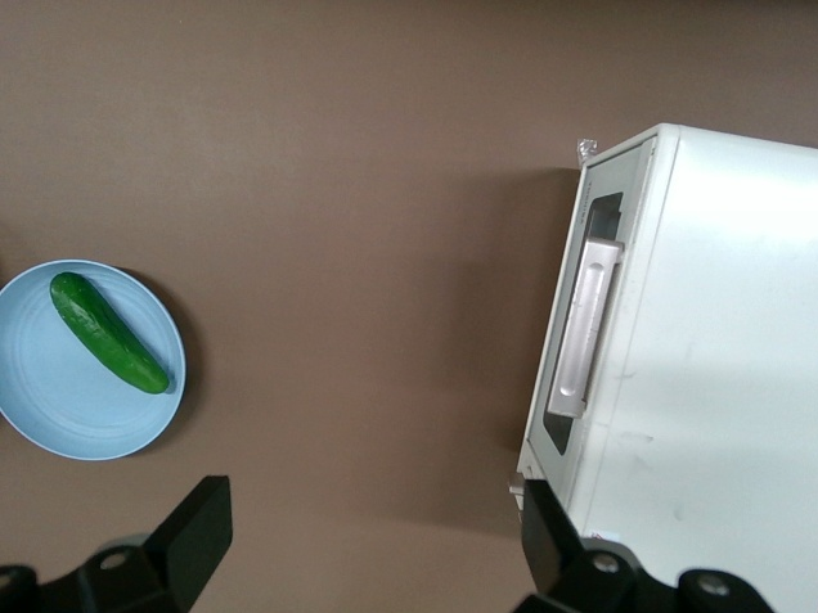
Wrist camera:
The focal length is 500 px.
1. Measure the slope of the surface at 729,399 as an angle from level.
approximately 1°
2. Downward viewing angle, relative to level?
approximately 82°
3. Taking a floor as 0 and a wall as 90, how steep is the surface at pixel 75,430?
approximately 17°
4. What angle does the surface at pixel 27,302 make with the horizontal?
approximately 23°
